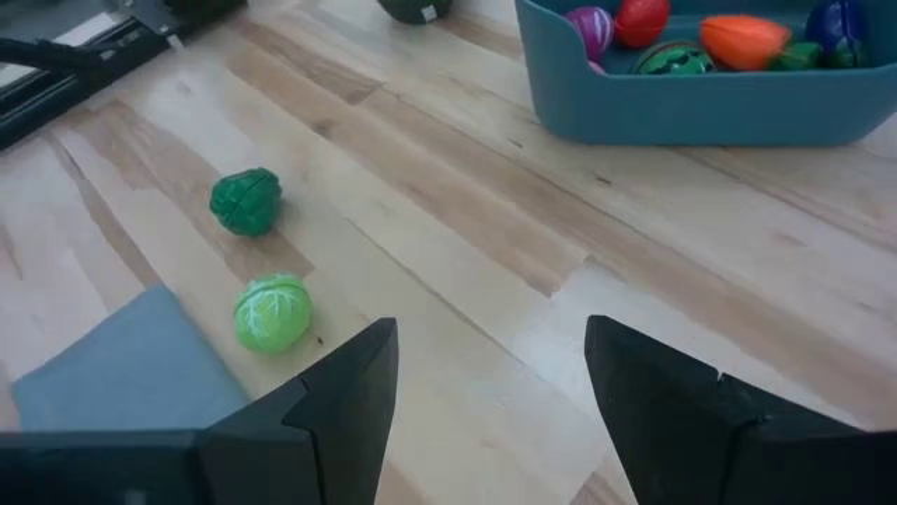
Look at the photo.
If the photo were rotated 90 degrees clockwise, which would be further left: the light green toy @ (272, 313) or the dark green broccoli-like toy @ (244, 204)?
the light green toy
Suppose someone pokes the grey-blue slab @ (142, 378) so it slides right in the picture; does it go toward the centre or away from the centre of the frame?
toward the centre
